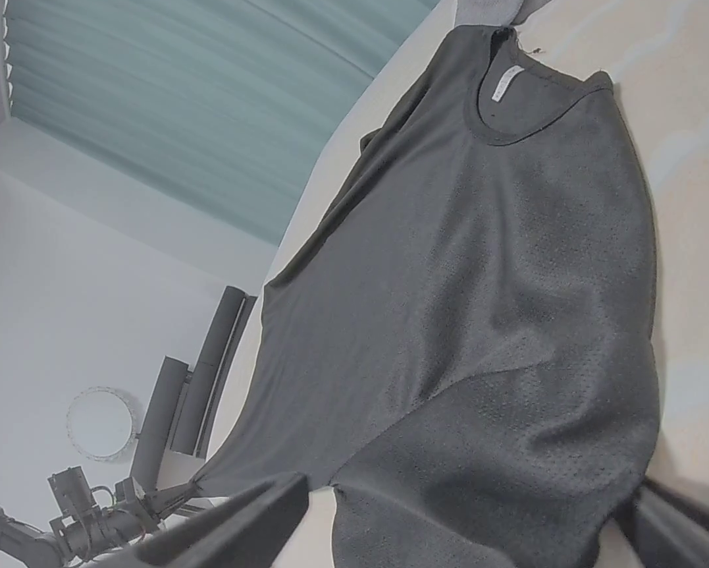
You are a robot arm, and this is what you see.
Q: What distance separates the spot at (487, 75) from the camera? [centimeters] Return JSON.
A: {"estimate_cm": 24.6}
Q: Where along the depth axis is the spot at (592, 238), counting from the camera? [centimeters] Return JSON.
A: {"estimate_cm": 10.2}
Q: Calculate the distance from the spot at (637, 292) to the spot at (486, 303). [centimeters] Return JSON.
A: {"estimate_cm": 7.1}
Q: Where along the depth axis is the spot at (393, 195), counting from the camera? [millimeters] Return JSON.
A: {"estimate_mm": 330}
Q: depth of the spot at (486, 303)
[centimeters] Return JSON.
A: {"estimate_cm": 14.5}
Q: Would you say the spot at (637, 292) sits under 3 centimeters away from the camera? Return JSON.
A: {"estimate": false}
